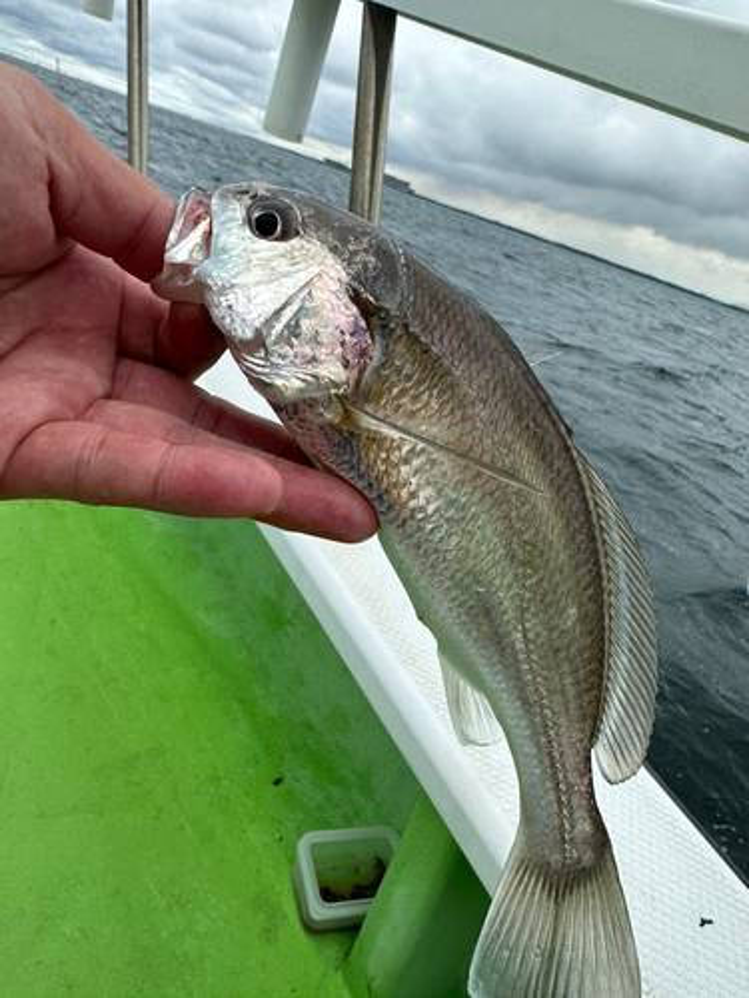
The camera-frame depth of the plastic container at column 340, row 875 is 95.1 centimetres.
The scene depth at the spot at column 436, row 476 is 64.5 centimetres.
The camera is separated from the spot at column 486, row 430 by 64.7 centimetres.
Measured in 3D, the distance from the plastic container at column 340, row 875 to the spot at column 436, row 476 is 51.3 centimetres.
